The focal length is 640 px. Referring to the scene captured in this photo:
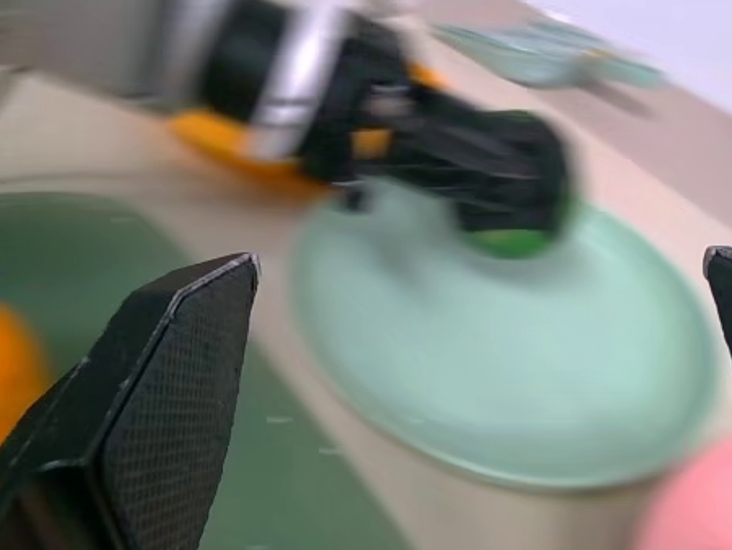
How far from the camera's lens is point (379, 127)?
9.30 inches

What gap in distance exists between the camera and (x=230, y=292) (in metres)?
0.09

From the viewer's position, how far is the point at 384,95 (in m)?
0.23

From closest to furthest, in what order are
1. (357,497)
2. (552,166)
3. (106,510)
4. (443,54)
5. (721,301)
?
(106,510)
(721,301)
(357,497)
(552,166)
(443,54)

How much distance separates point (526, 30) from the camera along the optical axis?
0.60 meters

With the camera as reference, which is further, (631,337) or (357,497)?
(631,337)

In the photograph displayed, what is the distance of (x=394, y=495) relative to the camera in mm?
220

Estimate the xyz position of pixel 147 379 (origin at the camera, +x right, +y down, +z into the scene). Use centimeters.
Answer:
(-2.2, 1.0, 6.7)

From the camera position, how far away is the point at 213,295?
0.08 meters

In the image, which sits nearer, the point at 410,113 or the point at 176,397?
the point at 176,397

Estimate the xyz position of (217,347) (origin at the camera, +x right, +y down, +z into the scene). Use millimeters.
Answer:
(-19, 9, 85)

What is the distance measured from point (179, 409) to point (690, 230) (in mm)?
380

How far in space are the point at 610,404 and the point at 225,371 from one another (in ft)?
0.69

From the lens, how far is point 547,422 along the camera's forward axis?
0.814ft

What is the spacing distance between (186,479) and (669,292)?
288 millimetres

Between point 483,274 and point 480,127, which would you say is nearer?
point 480,127

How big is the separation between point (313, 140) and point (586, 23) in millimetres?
491

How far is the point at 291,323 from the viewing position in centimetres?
27.3

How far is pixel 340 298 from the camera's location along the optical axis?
28.5cm

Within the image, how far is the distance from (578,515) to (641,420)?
0.169 feet

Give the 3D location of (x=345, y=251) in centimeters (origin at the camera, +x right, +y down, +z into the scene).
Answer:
(-0.9, -1.2, 30.9)

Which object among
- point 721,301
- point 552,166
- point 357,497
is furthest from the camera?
point 552,166
